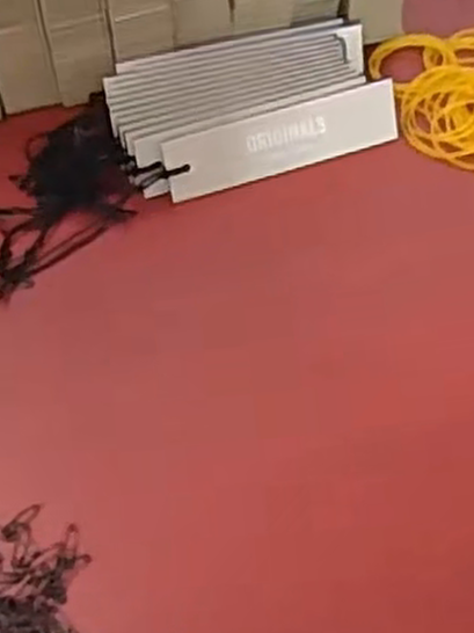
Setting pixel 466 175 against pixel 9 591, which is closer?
pixel 9 591

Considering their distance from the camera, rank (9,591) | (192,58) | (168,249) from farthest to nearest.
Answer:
1. (192,58)
2. (168,249)
3. (9,591)

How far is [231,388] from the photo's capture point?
41.1cm

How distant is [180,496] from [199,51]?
0.255 meters

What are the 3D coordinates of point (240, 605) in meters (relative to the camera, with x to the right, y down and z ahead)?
(0.001, 0.116, 0.353)

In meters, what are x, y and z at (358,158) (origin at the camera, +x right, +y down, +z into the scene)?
(0.065, -0.084, 0.494)

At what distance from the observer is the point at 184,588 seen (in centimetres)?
35.5

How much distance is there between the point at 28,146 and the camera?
493mm

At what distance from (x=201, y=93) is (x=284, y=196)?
0.069m

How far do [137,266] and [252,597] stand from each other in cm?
17.4

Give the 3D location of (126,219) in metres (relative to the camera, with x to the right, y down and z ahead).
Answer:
(-0.056, -0.049, 0.462)

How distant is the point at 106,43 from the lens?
19.39 inches

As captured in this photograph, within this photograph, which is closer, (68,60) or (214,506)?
(214,506)

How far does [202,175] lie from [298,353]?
0.109 m

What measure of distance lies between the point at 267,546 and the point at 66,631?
0.088m

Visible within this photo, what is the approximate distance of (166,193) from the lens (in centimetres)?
47.0

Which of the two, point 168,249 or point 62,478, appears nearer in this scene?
point 62,478

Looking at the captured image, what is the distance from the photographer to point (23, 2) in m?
0.467

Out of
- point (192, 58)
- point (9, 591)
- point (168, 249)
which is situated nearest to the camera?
point (9, 591)

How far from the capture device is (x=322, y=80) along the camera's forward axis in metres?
0.482

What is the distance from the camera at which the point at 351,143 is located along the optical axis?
48.2 cm

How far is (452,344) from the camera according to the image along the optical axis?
1.390 ft

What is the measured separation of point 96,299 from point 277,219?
0.106 m
